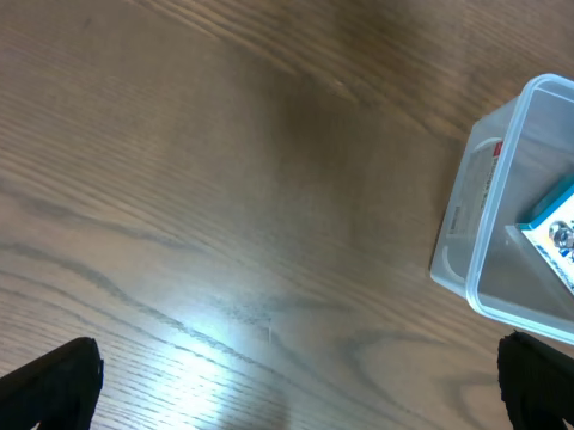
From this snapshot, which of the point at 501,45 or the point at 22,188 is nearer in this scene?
the point at 22,188

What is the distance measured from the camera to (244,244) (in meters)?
0.354

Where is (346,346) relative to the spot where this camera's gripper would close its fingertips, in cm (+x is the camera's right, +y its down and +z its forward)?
(5.0, 8.9, 26.3)

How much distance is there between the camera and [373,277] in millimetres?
361

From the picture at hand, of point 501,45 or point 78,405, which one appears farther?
point 501,45

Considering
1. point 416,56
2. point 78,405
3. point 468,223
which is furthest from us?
point 416,56

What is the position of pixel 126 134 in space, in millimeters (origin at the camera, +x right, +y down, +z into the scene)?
(-141, -71, 351)

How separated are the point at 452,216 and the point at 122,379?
0.329 meters

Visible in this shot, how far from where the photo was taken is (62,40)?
349 mm

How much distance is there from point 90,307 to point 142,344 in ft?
0.181

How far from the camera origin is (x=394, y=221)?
36.3 centimetres

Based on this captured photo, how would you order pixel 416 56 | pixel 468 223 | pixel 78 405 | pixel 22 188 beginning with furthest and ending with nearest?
1. pixel 416 56
2. pixel 22 188
3. pixel 468 223
4. pixel 78 405

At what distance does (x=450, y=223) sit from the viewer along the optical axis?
13.68 inches

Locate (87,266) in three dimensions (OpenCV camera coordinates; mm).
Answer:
(-171, 45, 347)

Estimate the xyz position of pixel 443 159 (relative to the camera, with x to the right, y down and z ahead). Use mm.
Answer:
(152, -54, 368)

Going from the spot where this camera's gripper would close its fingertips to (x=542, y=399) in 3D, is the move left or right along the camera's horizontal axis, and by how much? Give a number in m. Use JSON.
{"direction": "right", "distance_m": 0.047}

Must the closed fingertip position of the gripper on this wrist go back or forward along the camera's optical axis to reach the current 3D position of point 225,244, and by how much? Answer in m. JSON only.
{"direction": "forward", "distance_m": 0.258}

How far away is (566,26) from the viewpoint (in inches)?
14.92

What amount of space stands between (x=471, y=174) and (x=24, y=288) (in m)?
0.403

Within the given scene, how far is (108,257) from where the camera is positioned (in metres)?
0.348

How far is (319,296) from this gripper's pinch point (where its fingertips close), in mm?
267

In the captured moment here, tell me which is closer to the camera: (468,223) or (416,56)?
(468,223)

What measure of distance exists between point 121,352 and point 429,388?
0.285 meters

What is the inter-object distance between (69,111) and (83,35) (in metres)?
0.069

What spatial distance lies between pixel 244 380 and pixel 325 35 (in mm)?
328

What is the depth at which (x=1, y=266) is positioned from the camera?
343mm

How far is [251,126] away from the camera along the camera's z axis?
35.7cm
